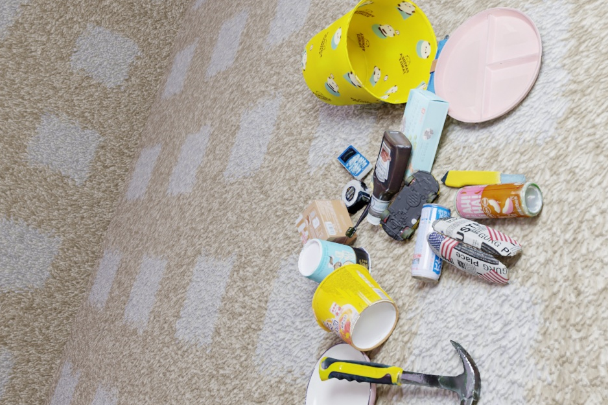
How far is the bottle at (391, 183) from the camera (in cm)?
117.5
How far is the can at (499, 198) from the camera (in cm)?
98.4
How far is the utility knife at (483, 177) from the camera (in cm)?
105.4
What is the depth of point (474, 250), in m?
0.942
